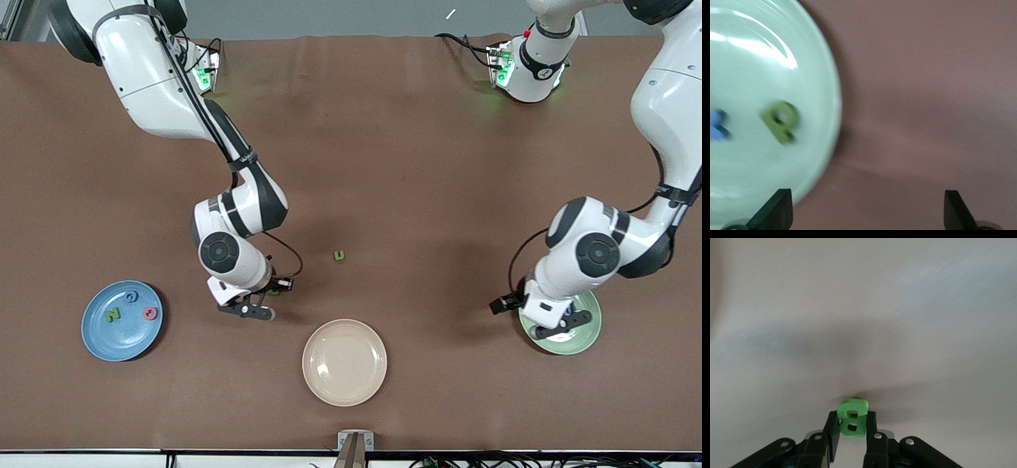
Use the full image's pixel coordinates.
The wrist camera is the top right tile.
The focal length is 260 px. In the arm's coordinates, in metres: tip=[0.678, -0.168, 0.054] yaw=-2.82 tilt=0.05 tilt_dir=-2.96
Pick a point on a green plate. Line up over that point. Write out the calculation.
Green plate: at (811, 64)
Spot straight below the gripper: (869, 173)
Error right in the image ≈ -0.041 m
Error up in the image ≈ 0.092 m
Image right, in the arm's axes = (cos(yaw), sin(yaw)) = (cos(-2.82), sin(-2.82)) = (-0.949, -0.316)
Image up, in the arm's axes = (-sin(yaw), cos(yaw)) = (0.316, -0.949)
Move = error right × image right + error up × image up = -0.041 × (-0.949, -0.316) + 0.092 × (0.316, -0.949) = (0.068, -0.074) m
Target = tip + move = (0.678, -0.168) + (0.068, -0.074) = (0.746, -0.242) m
Distance to move = √(0.068² + (-0.074)²) = 0.100 m
Lined up before moving (within 0.02 m)? 0.100 ≥ 0.02, so no
